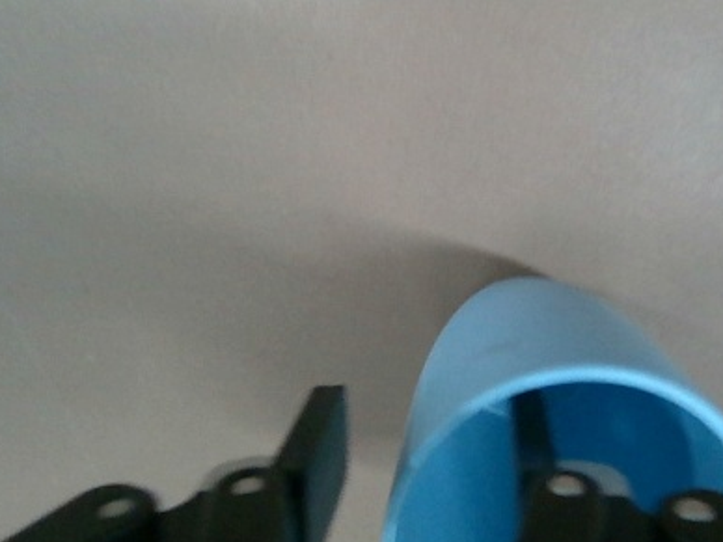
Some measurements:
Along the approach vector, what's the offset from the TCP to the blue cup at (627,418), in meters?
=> 0.023 m
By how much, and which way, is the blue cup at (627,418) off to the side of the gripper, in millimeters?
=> Right 51 mm
